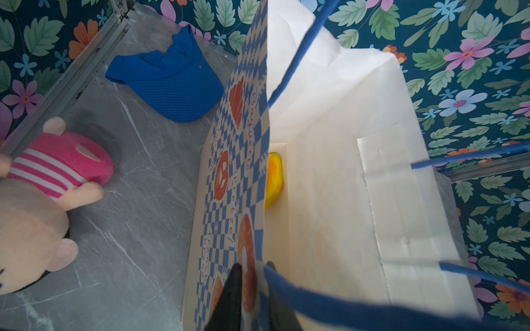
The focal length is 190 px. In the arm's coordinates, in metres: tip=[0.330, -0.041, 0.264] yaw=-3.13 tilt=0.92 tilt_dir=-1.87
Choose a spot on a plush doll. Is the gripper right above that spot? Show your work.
Plush doll: pixel (52, 181)
Spot straight below the gripper: (221, 265)
Offset right in the image ≈ -0.180 m
Offset up in the image ≈ 0.084 m
Image right, in the arm's axes = (cos(yaw), sin(yaw)) = (cos(-3.13), sin(-3.13)) = (-1.000, -0.012)
Image up, in the arm's axes = (-sin(yaw), cos(yaw)) = (0.012, -1.000)
Move = offset right * image right + offset up * image up = -0.180 * (-1.000, -0.012) + 0.084 * (0.012, -1.000) = (0.181, -0.082) m
Target = tip + move = (0.330, -0.041) + (0.181, -0.082) = (0.511, -0.123) m
Distance to move = sqrt(0.181^2 + (-0.082)^2) = 0.199 m
Lined up (within 0.02 m)? 0.199 >= 0.02, so no
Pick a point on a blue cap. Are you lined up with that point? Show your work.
Blue cap: pixel (175, 82)
Spot straight below the gripper: (221, 265)
Offset right in the image ≈ -0.073 m
Offset up in the image ≈ 0.286 m
Image right, in the arm's axes = (cos(yaw), sin(yaw)) = (cos(-3.13), sin(-3.13)) = (-1.000, -0.012)
Image up, in the arm's axes = (-sin(yaw), cos(yaw)) = (0.012, -1.000)
Move = offset right * image right + offset up * image up = -0.073 * (-1.000, -0.012) + 0.286 * (0.012, -1.000) = (0.076, -0.285) m
Target = tip + move = (0.330, -0.041) + (0.076, -0.285) = (0.406, -0.326) m
Distance to move = sqrt(0.076^2 + (-0.285)^2) = 0.295 m
Lined up (within 0.02 m)? 0.295 >= 0.02, so no
